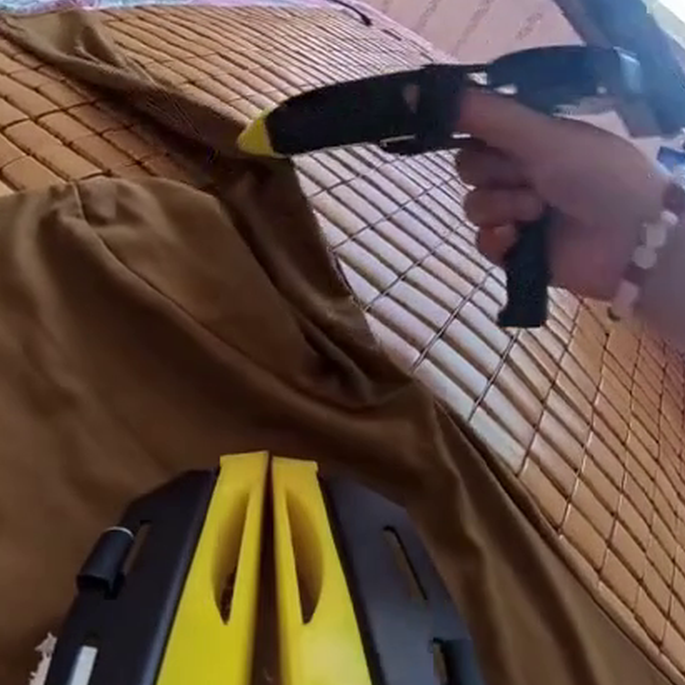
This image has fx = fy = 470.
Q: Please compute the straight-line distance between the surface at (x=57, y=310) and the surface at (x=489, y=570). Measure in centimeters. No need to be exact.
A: Approximately 22 cm
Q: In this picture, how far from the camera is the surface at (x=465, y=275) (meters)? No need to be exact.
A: Approximately 0.34 m
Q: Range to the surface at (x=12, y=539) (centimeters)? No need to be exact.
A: Approximately 12 cm
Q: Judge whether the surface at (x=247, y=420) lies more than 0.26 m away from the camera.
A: No
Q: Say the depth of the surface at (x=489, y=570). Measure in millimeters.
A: Approximately 186 mm
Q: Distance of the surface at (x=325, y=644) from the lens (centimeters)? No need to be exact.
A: Approximately 7 cm
